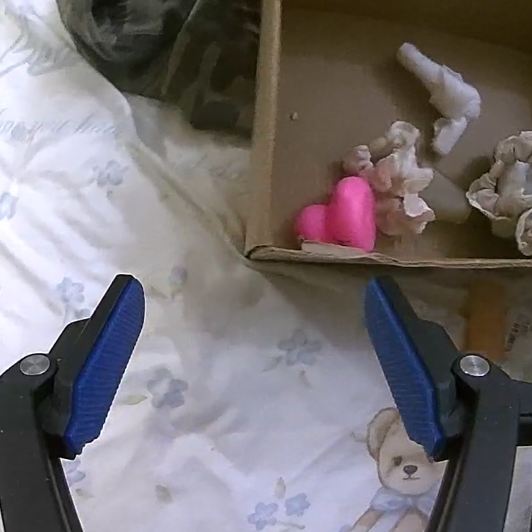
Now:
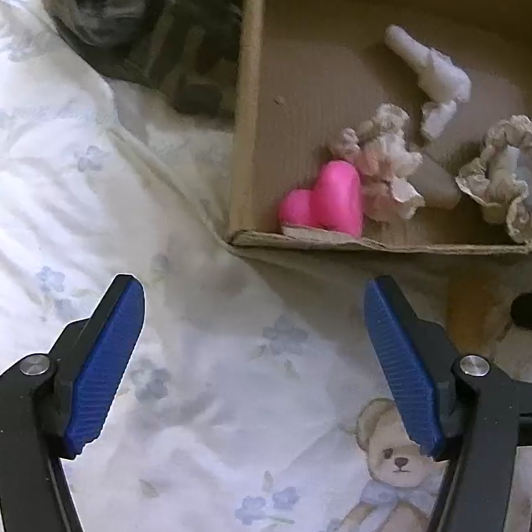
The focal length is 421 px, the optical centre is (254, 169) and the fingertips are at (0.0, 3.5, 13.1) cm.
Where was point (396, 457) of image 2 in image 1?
[406, 465]
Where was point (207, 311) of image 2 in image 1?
[223, 323]
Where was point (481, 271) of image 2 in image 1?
[491, 284]
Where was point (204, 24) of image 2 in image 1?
[220, 41]
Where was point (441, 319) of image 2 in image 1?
[451, 332]
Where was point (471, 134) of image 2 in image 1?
[481, 149]
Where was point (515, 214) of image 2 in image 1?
[524, 228]
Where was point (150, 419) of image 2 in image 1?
[165, 426]
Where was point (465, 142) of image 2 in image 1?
[475, 158]
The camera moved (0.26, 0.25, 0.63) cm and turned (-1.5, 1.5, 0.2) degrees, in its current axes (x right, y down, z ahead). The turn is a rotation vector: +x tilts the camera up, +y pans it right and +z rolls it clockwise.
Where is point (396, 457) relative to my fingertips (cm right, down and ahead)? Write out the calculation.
In image 1: (406, 465)
Lens distortion: too large to triangulate
Depth by eye ≈ 17.7 cm
Right of the camera ≈ 7.6 cm
Down from the camera ≈ 15.4 cm
Offset = (right, down, depth) - fingertips = (7.6, 15.4, 17.7) - (0.0, 3.5, 13.1) = (7.6, 11.9, 4.6) cm
Would the fingertips close on that exact spot? no
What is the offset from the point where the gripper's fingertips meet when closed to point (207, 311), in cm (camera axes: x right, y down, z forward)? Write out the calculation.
In image 1: (223, 323)
Lens distortion: small
Without the rotation = (223, 323) rotated by (1.5, -1.5, -0.2) degrees = (213, 311)
Disparity in x = 213 - 207 = 6 px, too small to triangulate
Depth by eye ≈ 20.4 cm
Right of the camera ≈ -2.4 cm
Down from the camera ≈ 7.2 cm
Offset = (right, down, depth) - fingertips = (-2.4, 7.2, 20.4) - (0.0, 3.5, 13.1) = (-2.4, 3.7, 7.3) cm
Would the fingertips close on that exact spot? no
